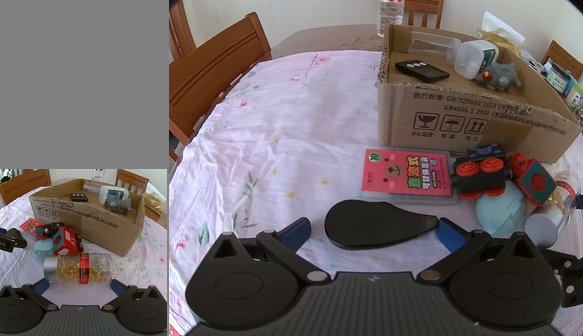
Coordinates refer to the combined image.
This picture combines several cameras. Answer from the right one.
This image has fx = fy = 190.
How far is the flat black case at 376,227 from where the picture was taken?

0.142 metres.

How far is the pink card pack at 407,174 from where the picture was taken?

0.165 metres.

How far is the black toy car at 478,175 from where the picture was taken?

0.134 metres.

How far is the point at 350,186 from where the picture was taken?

0.169 metres.

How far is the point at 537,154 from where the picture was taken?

0.168 metres.

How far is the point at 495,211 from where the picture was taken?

0.135 metres.

